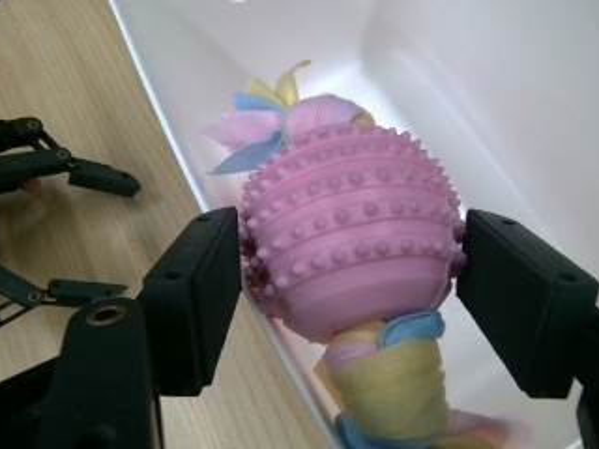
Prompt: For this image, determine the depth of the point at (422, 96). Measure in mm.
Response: 282 millimeters

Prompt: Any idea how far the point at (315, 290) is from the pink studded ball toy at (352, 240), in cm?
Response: 1.2 centimeters

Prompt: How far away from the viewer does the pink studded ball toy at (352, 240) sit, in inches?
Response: 3.0 inches

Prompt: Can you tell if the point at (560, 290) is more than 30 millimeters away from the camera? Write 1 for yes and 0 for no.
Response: 1

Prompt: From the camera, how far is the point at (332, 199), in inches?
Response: 3.2 inches

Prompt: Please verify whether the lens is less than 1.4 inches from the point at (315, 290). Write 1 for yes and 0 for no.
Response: 0

